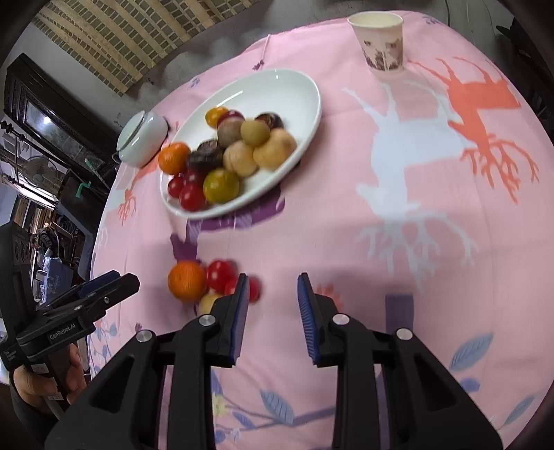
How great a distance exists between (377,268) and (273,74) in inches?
11.72

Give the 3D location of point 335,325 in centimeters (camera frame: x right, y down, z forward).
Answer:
(2.3, 3.7, 7.1)

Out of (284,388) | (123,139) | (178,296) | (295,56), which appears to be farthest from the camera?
(123,139)

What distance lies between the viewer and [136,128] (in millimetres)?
346

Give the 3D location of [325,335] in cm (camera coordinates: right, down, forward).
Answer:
(1.9, 4.0, 7.0)

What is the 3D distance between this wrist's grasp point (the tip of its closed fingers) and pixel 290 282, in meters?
0.058

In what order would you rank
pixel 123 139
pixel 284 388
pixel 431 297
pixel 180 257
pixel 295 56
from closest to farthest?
pixel 431 297 < pixel 284 388 < pixel 180 257 < pixel 295 56 < pixel 123 139

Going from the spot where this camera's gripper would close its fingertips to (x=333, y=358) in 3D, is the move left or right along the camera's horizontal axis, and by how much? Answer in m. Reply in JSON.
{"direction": "right", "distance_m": 0.019}

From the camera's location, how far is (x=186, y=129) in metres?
0.321

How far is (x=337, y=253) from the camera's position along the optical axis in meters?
0.174

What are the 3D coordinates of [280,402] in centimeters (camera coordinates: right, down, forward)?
(0.5, 16.2, 14.6)

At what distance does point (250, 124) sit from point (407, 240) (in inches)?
6.80

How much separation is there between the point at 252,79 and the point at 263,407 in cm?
43.6

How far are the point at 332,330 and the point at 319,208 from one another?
137mm

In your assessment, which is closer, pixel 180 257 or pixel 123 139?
pixel 180 257

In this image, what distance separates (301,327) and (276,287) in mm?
44

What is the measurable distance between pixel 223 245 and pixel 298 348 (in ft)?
0.436

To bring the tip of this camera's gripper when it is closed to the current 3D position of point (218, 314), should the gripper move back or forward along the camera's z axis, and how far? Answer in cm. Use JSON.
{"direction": "back", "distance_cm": 4.3}

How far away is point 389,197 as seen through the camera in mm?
166

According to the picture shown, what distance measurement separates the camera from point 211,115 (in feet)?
0.902

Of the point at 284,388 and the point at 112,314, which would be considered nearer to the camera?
the point at 284,388

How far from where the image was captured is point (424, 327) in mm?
120

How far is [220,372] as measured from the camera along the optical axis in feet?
0.595

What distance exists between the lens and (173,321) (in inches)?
9.08

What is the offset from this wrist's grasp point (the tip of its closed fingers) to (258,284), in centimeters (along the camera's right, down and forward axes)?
(-1.7, 1.8, 6.8)

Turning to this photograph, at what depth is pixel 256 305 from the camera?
0.629ft

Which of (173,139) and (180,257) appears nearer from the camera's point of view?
(180,257)
